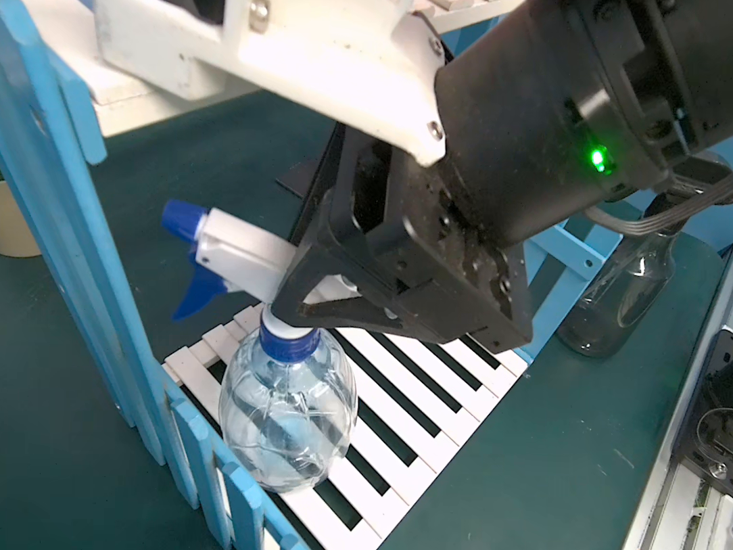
Need the left-right offset of the dark bottle at [619, 296] wrt the fingertips. Give it in cm. -> right 21
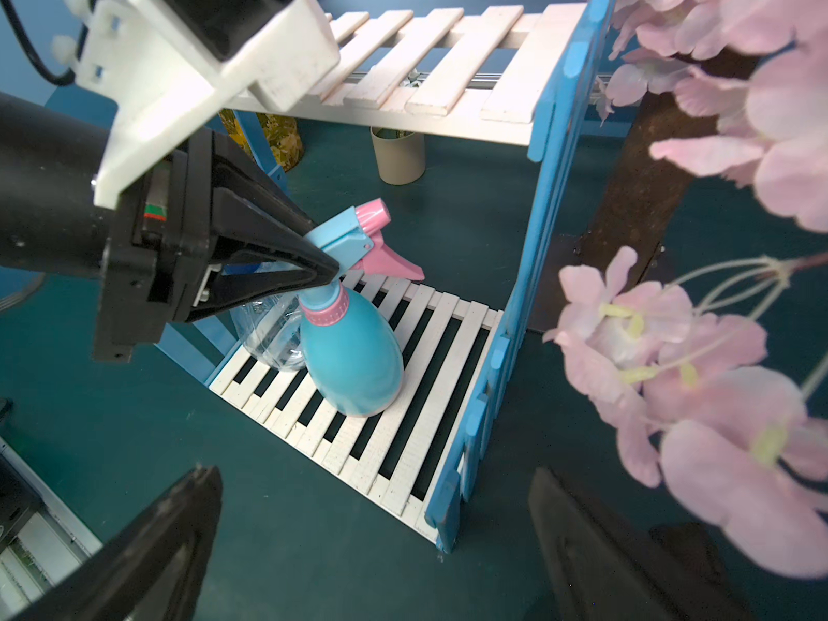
Need the left-right offset of the shelf rack at [532, 111] wrt the fingertips. Give it in cm. -> right 6
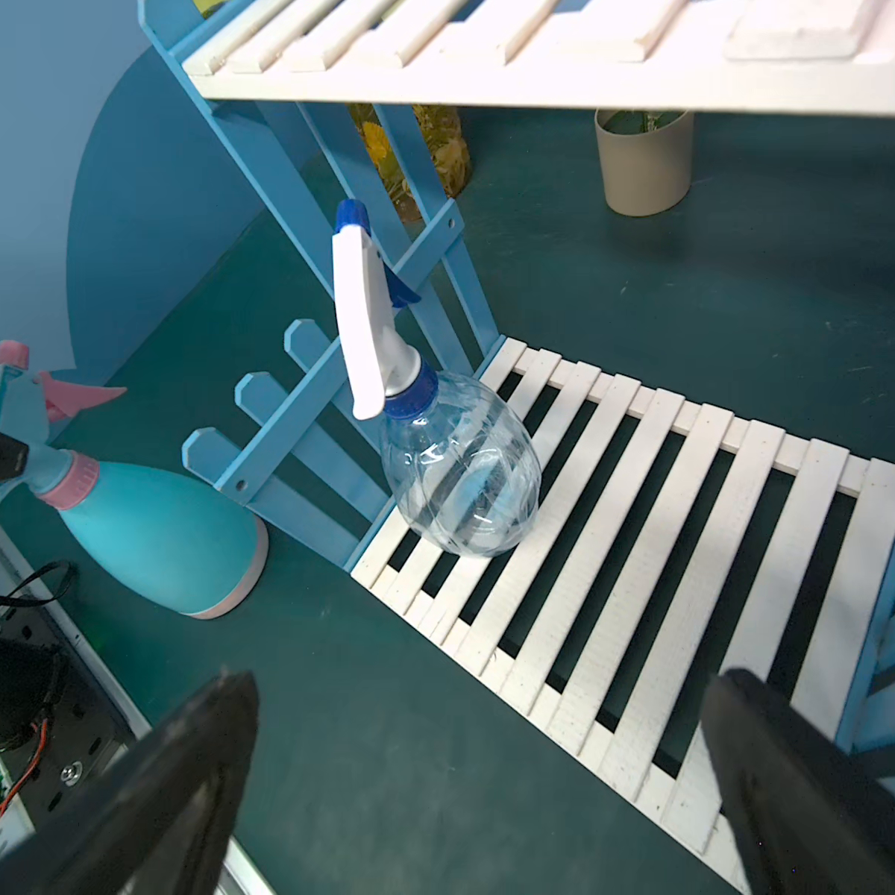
Need the left-right offset of the teal egg-shaped spray bottle at [179, 542] wrt the fingertips. Give it in cm. -> left 20
